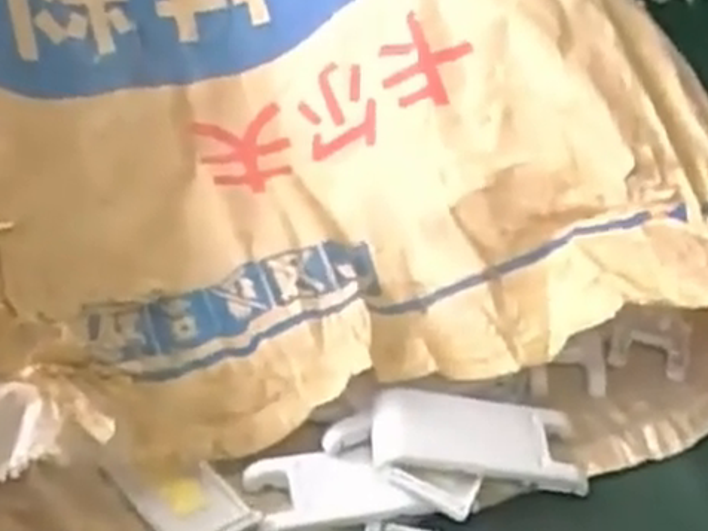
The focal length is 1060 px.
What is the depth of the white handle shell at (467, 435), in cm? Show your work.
Edges: (371, 444), (586, 477)
True span ≈ 9.9 cm
Span in the image = sqrt((586 - 371)^2 + (477 - 444)^2) = 218 px
Depth = focal length * true span / span in the image = 1060 * 9.9 / 218 = 48.1 cm
